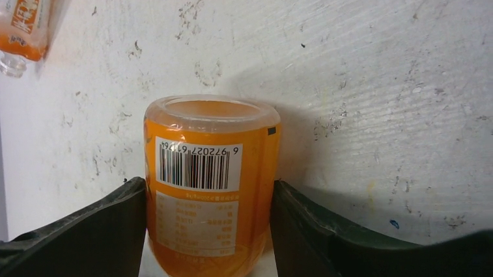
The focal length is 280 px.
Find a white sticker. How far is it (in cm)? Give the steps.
Pixel: (197, 224)
Edges: (156, 221), (236, 231)
Size in the image = √((236 - 156)² + (231 - 221)²) = 81 px
Real size ≈ 3.4 cm
Depth = focal length · real size / size in the image = 280 · 3.4 / 81 = 11.8 cm
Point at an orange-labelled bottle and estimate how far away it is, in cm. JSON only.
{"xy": [211, 134], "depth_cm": 10.3}
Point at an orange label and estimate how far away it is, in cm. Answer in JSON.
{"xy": [24, 17], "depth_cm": 32.9}
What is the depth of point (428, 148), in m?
0.11
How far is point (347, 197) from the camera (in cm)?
13.1
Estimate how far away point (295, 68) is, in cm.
14.6
